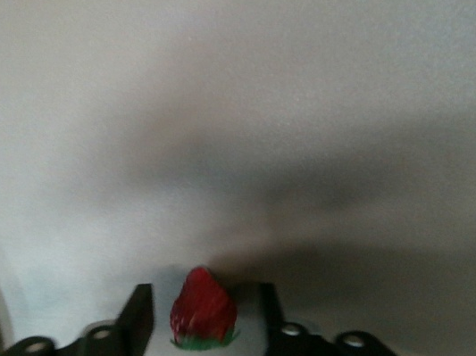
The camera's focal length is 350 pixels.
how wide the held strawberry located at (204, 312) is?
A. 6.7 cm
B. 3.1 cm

B.

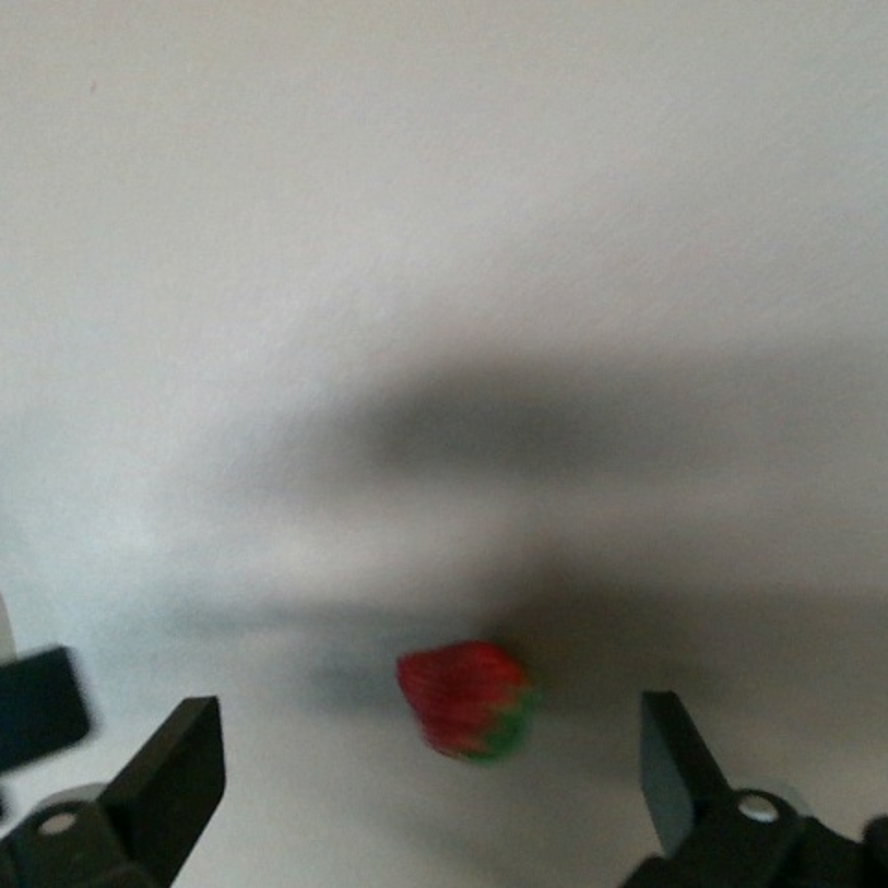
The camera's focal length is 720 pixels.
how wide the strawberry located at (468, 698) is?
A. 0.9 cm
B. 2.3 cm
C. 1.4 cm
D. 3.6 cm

D.

